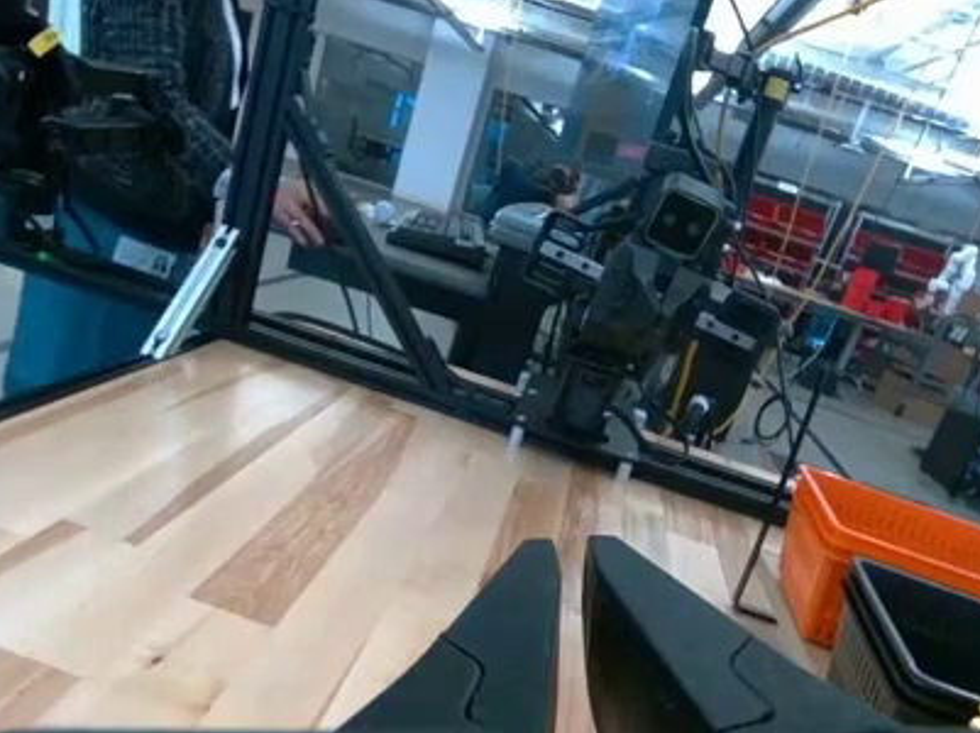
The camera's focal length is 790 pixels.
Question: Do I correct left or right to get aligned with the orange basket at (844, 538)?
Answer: right

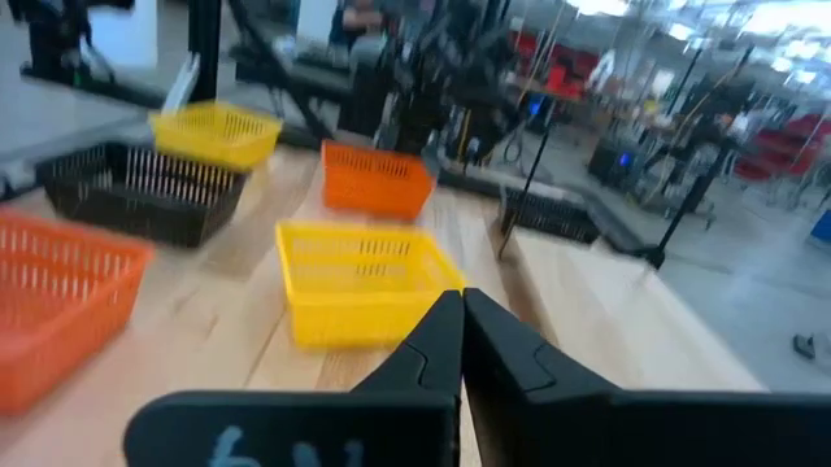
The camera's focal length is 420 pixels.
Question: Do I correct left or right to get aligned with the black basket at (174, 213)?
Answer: left

